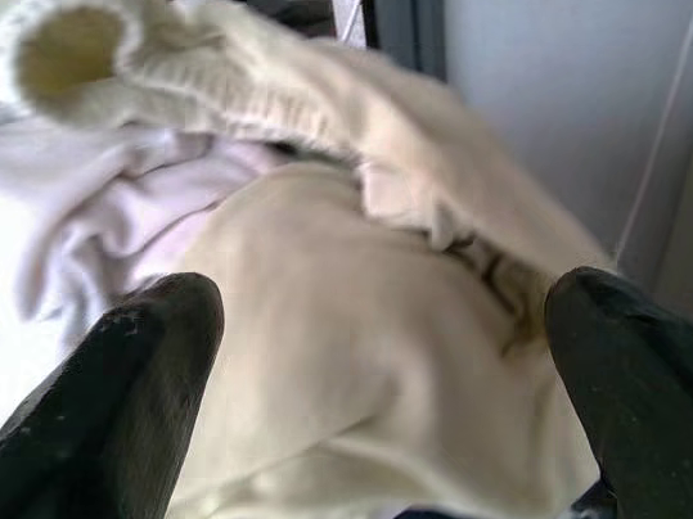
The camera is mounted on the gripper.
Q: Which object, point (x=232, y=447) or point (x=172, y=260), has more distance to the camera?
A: point (x=172, y=260)
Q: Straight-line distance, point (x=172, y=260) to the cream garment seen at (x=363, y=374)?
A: about 70mm
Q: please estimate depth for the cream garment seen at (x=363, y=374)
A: about 137mm
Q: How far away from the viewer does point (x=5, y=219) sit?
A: about 161mm
